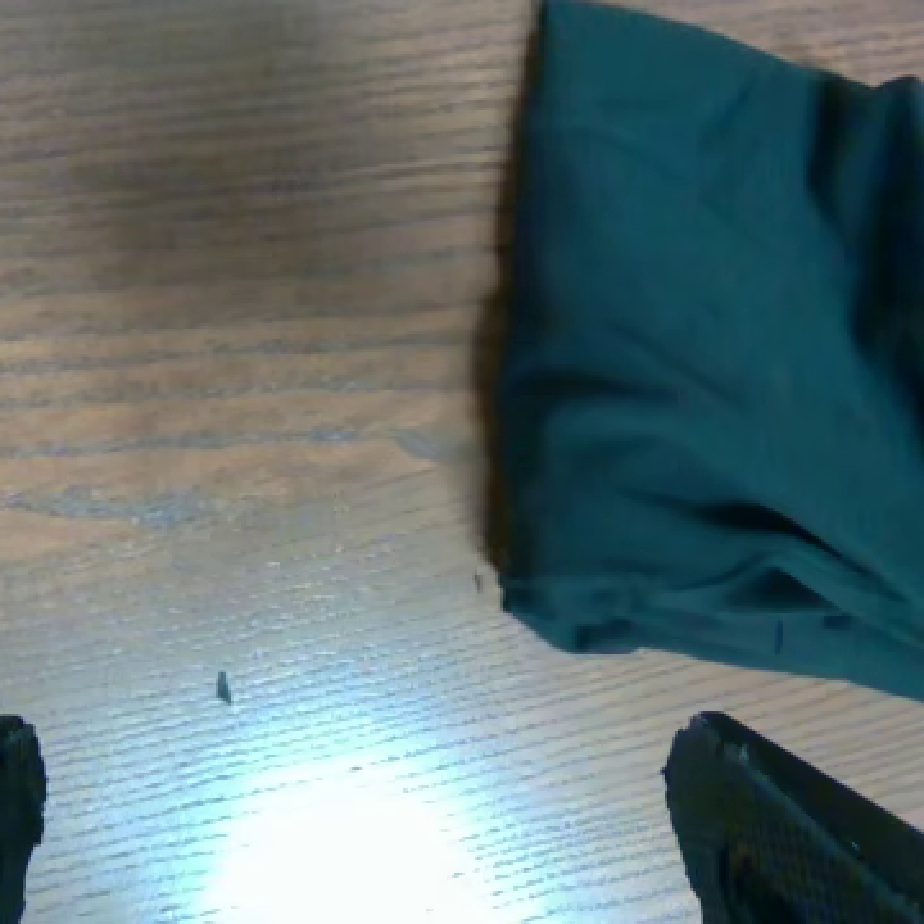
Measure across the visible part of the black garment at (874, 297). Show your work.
True size ≈ 19.4 cm
Opposite edges: (805, 670), (916, 79)
Size in pixels = √((916 − 805)² + (670 − 79)²) = 601 px
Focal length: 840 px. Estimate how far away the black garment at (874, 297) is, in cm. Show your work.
Depth = focal length × true size ÷ size in pixels = 840 × 19.4 ÷ 601 = 27.1 cm
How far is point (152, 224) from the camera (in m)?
0.244
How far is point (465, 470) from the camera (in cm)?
25.3
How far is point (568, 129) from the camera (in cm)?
25.8
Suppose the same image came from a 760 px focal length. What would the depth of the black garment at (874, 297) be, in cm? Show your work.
Depth = focal length × true size ÷ size in pixels = 760 × 19.4 ÷ 601 = 24.5 cm
